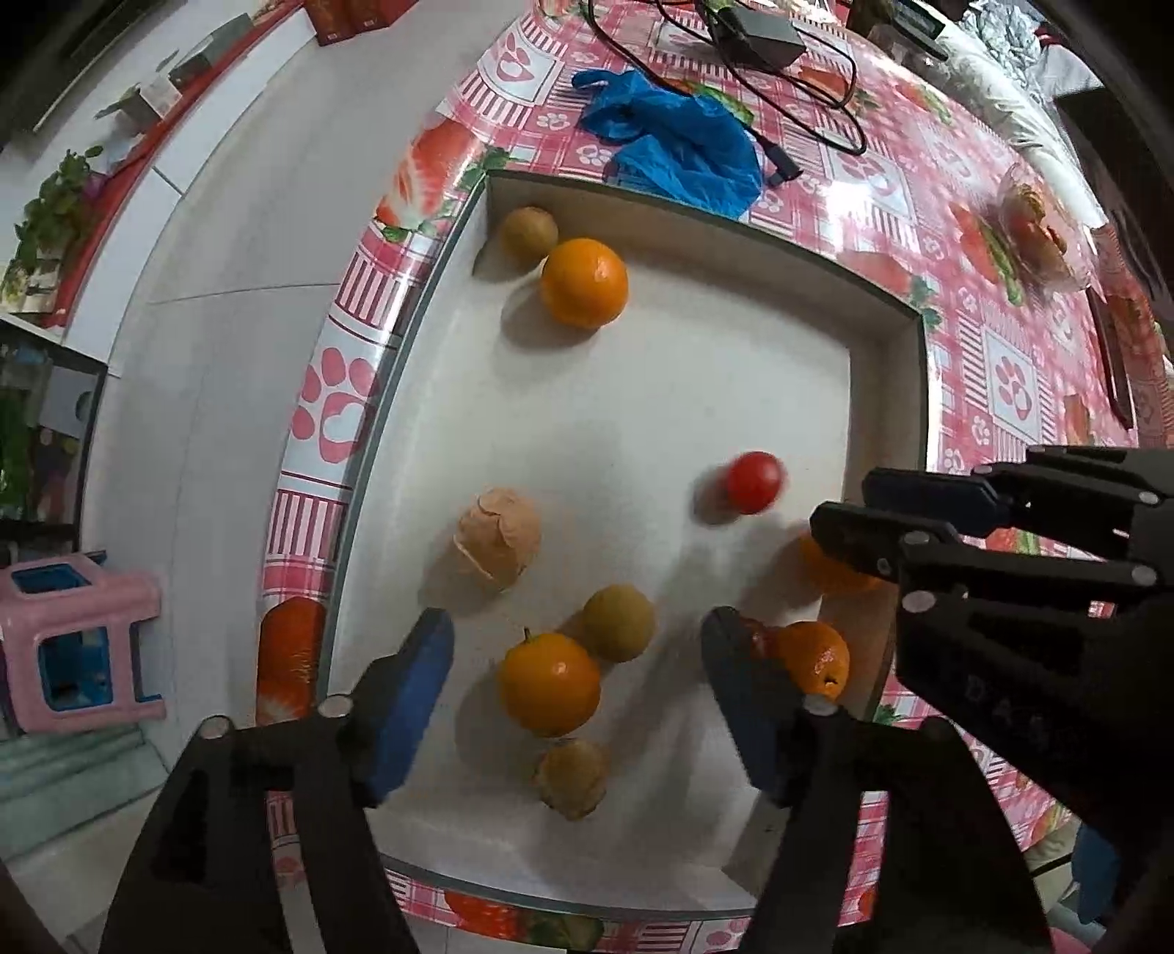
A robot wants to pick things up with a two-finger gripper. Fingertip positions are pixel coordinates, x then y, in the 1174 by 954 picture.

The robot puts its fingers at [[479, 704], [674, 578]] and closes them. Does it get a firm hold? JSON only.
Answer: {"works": true}

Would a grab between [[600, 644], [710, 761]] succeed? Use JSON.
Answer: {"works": false, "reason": "finger_hits_object"}

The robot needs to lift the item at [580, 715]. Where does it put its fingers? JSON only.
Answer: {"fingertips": [[538, 591], [608, 721]]}

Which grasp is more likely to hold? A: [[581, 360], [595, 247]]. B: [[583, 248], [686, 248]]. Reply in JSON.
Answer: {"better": "A", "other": "finger_hits_object"}

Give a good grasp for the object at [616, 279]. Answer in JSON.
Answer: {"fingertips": [[515, 295], [650, 305]]}

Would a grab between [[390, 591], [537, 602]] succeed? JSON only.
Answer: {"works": false, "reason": "slips"}

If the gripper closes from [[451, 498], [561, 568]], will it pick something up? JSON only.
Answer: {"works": true}

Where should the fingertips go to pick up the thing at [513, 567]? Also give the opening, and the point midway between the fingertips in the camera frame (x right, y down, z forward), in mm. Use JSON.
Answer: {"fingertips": [[501, 614], [503, 463]], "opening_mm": 56, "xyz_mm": [-27, 14, 163]}

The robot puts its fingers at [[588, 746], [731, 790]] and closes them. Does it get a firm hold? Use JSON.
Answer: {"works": false, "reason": "finger_hits_object"}

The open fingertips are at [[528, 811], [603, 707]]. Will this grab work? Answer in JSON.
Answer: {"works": false, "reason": "blocked"}

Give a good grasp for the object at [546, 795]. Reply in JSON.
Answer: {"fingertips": [[511, 765], [632, 763]]}

